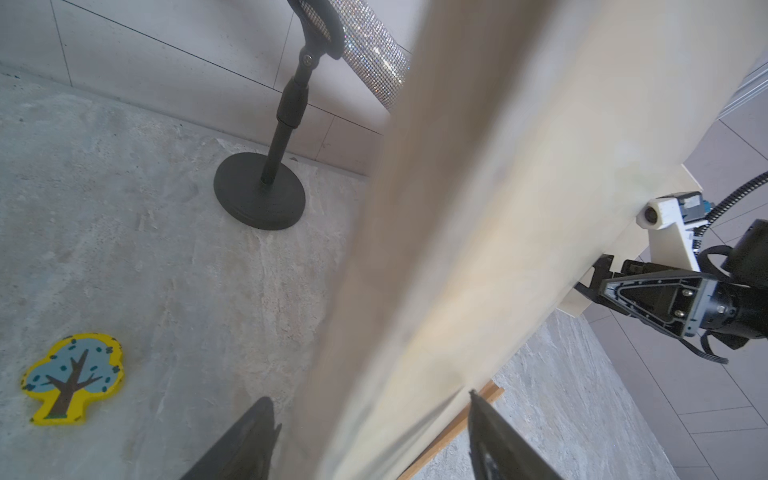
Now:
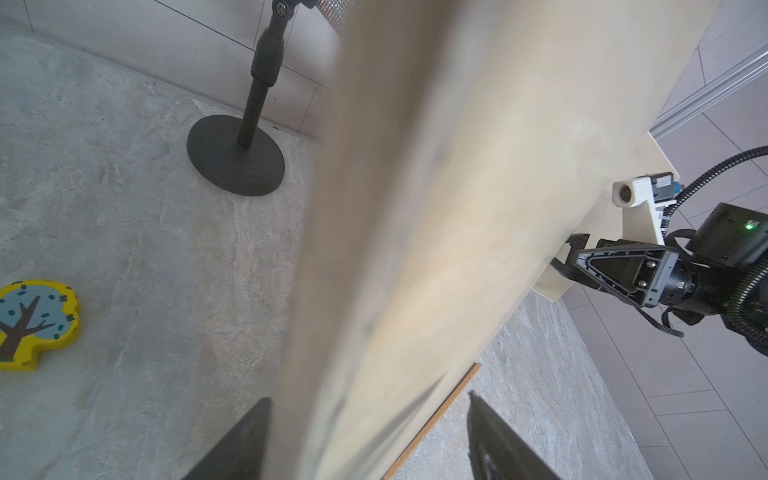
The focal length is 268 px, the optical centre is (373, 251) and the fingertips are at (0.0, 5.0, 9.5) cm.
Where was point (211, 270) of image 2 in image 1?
[241, 309]
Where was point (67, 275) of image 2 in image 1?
[110, 324]
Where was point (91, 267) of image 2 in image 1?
[131, 315]
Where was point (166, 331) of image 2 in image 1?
[202, 374]
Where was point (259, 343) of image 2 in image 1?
[290, 380]
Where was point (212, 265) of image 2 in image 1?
[242, 304]
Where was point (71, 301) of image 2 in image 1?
[116, 352]
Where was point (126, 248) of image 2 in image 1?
[162, 293]
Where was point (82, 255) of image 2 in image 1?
[123, 303]
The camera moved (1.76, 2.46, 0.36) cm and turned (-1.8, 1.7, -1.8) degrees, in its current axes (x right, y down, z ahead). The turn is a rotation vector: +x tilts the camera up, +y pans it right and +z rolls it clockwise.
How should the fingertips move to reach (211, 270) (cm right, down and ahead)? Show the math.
Match in image 1: (241, 309)
Lens distortion: small, but non-square pixels can throw off triangulation
Estimated depth ≈ 26.7 cm
Right of the camera ≈ -16.0 cm
Down from the camera ≈ 1.7 cm
From the fingertips = (right, down, depth) - fingertips = (-16.0, 1.7, 26.7) - (0.0, 5.0, 9.5) = (-16.0, -3.3, 17.2) cm
Between the fingers? no
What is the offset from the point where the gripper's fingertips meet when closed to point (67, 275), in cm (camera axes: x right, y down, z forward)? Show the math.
Match in image 1: (110, 324)
Lens distortion: small, but non-square pixels can throw off triangulation
Estimated depth ≈ 20.7 cm
Right of the camera ≈ -23.7 cm
Down from the camera ≈ 1.6 cm
From the fingertips = (right, down, depth) - fingertips = (-23.7, 1.6, 20.7) - (0.0, 5.0, 9.5) = (-23.7, -3.4, 11.2) cm
Between the fingers? no
